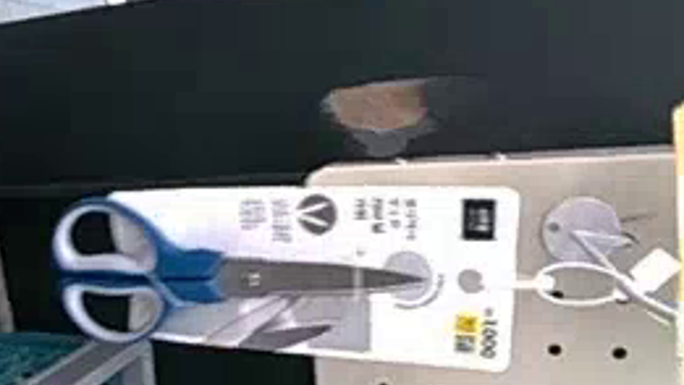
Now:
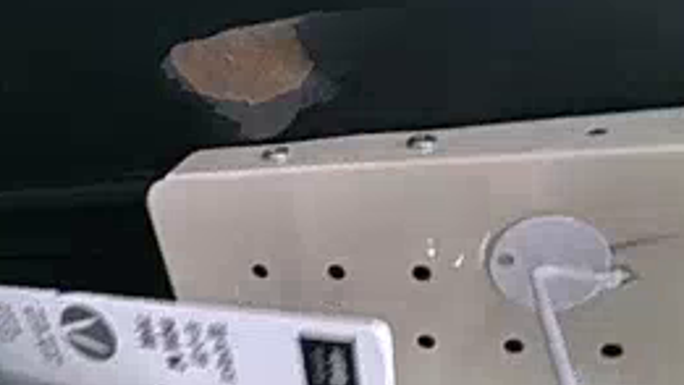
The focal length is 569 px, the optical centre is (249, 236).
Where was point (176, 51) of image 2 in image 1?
[333, 93]
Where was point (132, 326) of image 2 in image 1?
[350, 206]
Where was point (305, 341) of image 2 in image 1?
[466, 204]
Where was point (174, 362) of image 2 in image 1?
[374, 230]
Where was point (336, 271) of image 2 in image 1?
hidden
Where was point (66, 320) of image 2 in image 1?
[303, 206]
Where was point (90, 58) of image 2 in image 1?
[267, 96]
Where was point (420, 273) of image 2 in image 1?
hidden
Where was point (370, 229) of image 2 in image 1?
hidden
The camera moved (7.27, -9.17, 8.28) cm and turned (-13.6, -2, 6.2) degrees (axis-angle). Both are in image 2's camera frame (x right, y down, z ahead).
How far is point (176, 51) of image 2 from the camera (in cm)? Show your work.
Same point in image 1: (333, 93)
Lens distortion: small
Without the rotation = (333, 93) rotated by (13.6, 2, -6.2) degrees = (337, -75)
Shift in x = 337 - 176 = 161 px
Pixels from centre = 337 - 249 = 88 px
Depth = (focal length * move right - pixels from centre * move ahead) / shift = (569 * 7.27 - 88 * 8.28) / 161 = (4136.63 - 728.64) / 161 = 3407.99 / 161 = 21.2 cm
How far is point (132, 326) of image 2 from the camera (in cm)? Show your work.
Same point in image 1: (350, 206)
Lens distortion: small
Without the rotation = (350, 206) rotated by (13.6, 2, -6.2) degrees = (364, 53)
Shift in y = 53 - 326 = -273 px
Pixels from centre = 53 - 236 = -183 px
Depth = (focal length * move down - pixels from centre * move ahead) / shift = (569 * (-9.17) - (-183) * 8.28) / (-273) = (-5217.73 - (-1515.24)) / (-273) = -3702.49 / (-273) = 13.6 cm
